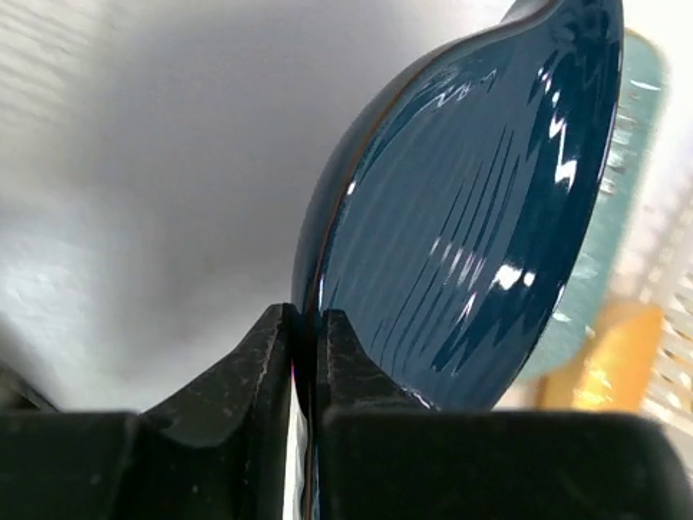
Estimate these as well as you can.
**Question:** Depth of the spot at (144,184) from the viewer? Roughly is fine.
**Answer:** 7in

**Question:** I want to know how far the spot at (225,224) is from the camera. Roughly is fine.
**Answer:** 8in

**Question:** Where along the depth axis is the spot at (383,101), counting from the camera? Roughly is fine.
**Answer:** 5in

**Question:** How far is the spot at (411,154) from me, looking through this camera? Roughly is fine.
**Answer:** 6in

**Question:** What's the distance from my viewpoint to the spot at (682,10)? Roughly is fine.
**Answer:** 16in

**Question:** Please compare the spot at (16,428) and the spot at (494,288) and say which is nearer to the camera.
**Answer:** the spot at (16,428)

